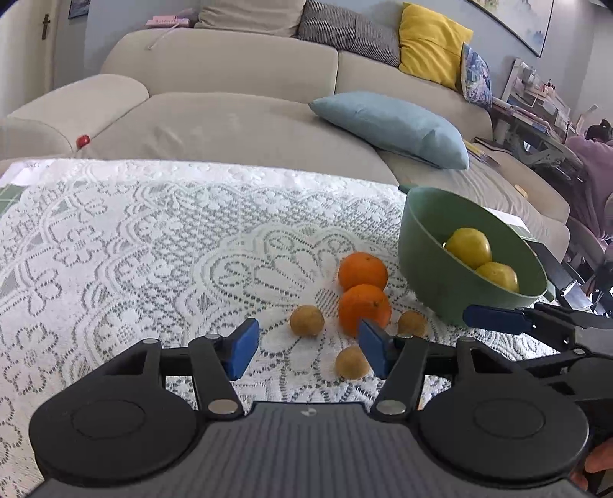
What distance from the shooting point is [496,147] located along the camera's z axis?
4.016 feet

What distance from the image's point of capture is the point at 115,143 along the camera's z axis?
45.3cm

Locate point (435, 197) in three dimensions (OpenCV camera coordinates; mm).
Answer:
(169, -77, 348)

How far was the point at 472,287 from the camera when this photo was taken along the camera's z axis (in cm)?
21.6

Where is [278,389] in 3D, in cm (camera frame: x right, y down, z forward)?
(-2.1, 9.6, 18.8)

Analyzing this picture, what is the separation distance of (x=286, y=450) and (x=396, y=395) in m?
0.031

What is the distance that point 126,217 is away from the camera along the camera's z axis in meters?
0.287

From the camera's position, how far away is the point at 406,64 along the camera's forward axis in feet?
3.476

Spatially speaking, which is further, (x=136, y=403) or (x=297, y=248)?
(x=297, y=248)

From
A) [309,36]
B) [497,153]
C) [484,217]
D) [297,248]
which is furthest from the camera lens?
[497,153]

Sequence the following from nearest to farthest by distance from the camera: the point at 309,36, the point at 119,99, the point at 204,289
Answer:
the point at 204,289 → the point at 119,99 → the point at 309,36

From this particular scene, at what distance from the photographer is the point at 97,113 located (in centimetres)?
52.8

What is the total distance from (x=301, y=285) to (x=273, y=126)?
1.566 feet

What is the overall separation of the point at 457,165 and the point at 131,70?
1.204 metres

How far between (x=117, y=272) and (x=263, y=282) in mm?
143

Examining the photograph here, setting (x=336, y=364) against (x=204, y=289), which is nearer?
(x=336, y=364)

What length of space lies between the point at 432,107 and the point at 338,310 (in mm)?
1338

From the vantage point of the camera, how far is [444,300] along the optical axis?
0.247 m

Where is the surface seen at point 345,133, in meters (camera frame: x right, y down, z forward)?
(0.101, -0.328, 0.713)

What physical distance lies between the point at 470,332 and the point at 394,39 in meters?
1.360

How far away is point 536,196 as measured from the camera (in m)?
0.915

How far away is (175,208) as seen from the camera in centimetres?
32.0

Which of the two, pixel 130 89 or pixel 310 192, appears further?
pixel 130 89
